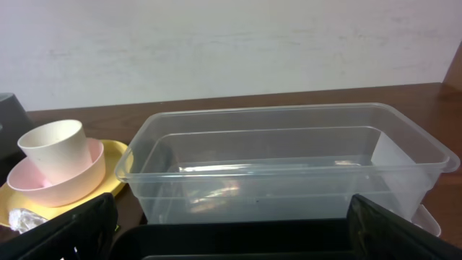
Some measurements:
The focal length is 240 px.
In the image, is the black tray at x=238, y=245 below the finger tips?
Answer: yes
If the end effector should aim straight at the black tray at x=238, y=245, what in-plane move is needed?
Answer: right by 1 centimeter; down by 14 centimeters
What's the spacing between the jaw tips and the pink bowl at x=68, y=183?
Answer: 29 centimeters
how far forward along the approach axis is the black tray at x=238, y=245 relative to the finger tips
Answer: 10 centimeters
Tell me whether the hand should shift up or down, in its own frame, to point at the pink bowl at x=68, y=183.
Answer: down
